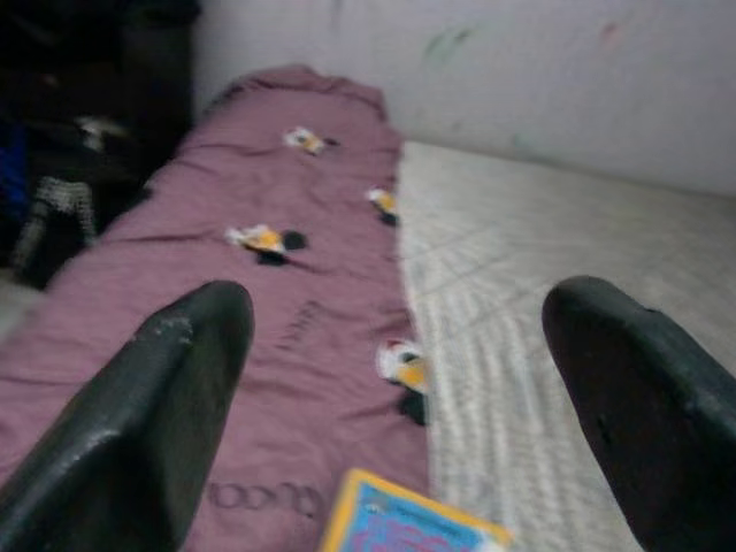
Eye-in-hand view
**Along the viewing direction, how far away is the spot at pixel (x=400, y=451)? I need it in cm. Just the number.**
48.7

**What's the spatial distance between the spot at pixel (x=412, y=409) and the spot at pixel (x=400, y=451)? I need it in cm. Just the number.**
5.5

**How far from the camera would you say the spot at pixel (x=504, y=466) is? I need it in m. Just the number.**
0.513

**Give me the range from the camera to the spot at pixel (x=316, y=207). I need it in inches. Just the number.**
34.5

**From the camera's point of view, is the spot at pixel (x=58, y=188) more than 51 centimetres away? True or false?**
true

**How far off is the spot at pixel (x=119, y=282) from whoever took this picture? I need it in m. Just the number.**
0.629

